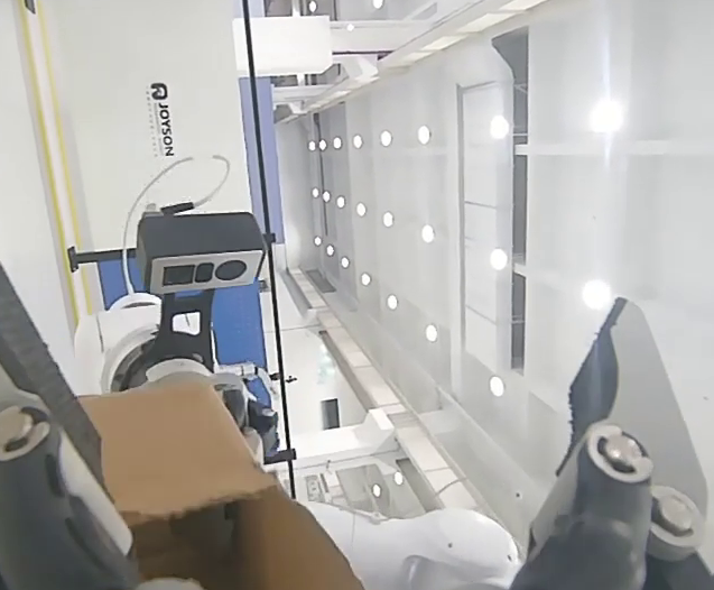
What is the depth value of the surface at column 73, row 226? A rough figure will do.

About 2.9 m

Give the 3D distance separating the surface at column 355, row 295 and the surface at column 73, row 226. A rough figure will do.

About 6.4 m

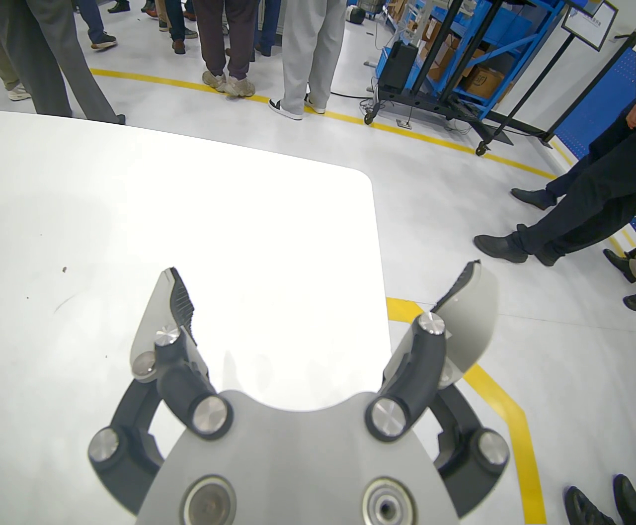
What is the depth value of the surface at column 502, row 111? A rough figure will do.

About 2.2 m

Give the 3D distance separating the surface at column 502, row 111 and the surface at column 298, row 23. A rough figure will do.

About 2.3 m

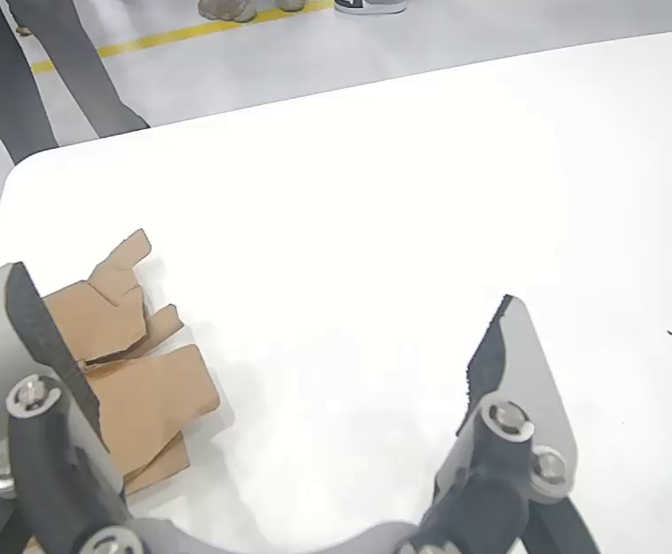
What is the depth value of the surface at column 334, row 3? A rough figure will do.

About 1.7 m

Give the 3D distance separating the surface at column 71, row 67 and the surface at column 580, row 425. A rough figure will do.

About 1.2 m

